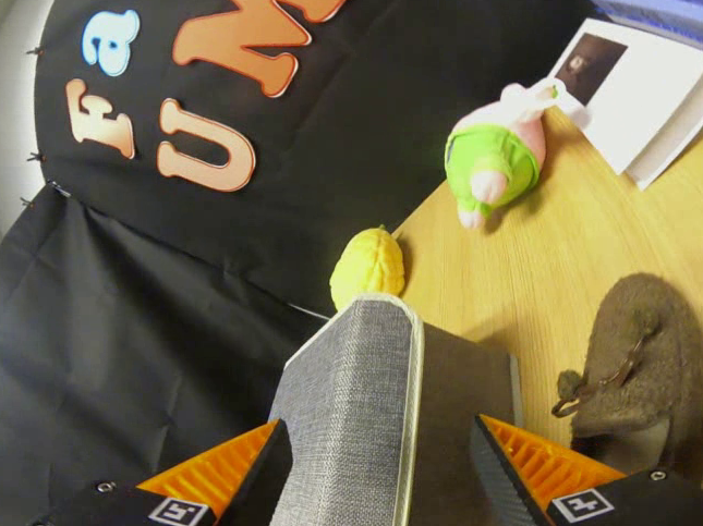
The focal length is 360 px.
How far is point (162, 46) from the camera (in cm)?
52.7
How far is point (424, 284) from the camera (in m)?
0.592
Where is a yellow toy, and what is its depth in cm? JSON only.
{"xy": [368, 267], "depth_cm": 60.3}
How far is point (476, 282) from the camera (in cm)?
45.5
